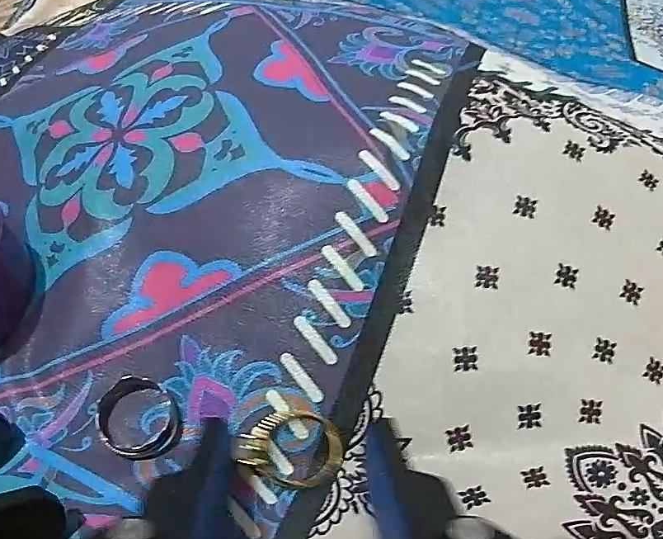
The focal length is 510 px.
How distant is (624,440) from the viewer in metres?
0.107

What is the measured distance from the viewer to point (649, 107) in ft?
0.636

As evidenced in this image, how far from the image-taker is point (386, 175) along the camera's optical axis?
14.1 cm

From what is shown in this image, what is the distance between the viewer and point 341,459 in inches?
4.70

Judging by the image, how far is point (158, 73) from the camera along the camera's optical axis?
17.6 cm

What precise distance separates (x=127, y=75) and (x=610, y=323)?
0.189 meters

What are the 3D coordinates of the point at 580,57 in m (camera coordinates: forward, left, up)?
(0.303, -0.175, 0.149)

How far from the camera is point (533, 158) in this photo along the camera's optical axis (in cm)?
14.0

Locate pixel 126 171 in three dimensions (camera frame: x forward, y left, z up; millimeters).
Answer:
(154, 66, 33)

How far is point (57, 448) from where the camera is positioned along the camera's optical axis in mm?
116

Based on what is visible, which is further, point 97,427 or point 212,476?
point 97,427

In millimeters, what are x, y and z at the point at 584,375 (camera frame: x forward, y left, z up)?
(117, -65, -26)

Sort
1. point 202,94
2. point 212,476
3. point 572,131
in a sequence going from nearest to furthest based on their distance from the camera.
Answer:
point 212,476 < point 572,131 < point 202,94

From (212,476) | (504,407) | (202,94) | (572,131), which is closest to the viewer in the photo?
(212,476)

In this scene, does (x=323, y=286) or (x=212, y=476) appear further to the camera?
(x=323, y=286)

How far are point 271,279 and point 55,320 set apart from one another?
6.8 cm

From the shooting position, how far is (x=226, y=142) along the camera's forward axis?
0.497 ft

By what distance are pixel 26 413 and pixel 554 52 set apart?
349 millimetres

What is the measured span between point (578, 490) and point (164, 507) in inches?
3.63

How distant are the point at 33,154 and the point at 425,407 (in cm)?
16.5

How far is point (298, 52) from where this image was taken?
179 millimetres

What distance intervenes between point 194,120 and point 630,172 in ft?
0.458

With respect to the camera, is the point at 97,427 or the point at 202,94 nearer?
the point at 97,427
